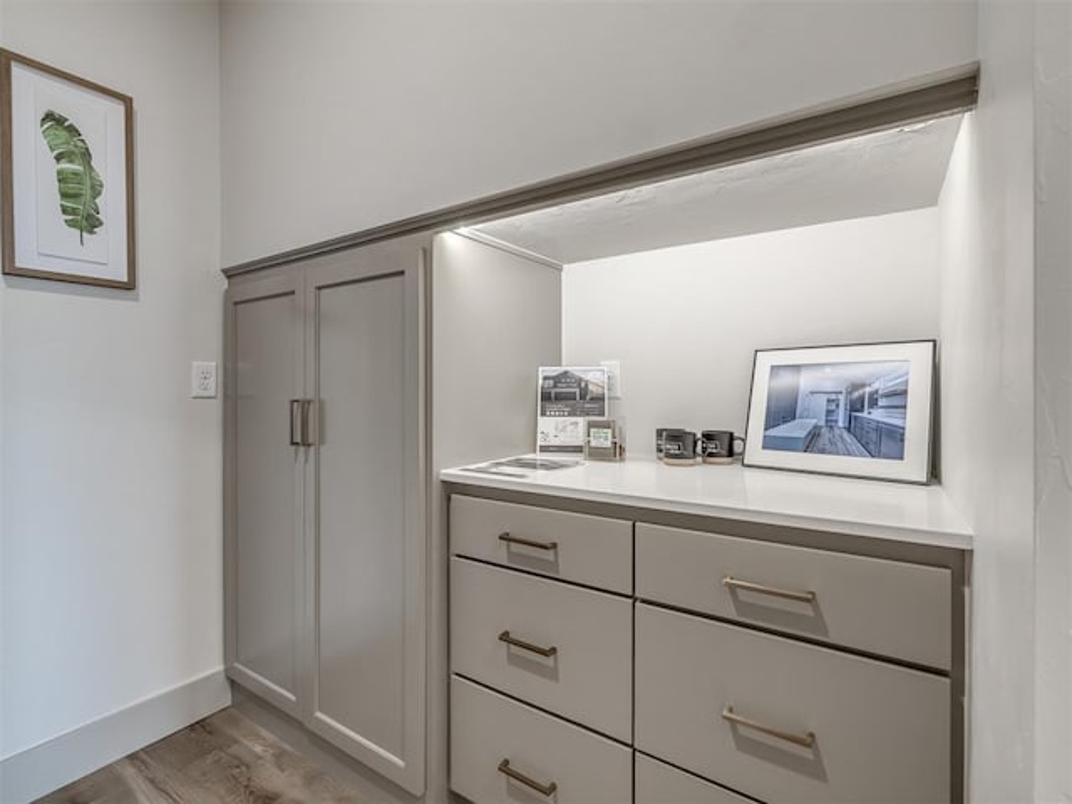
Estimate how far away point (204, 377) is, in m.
1.927
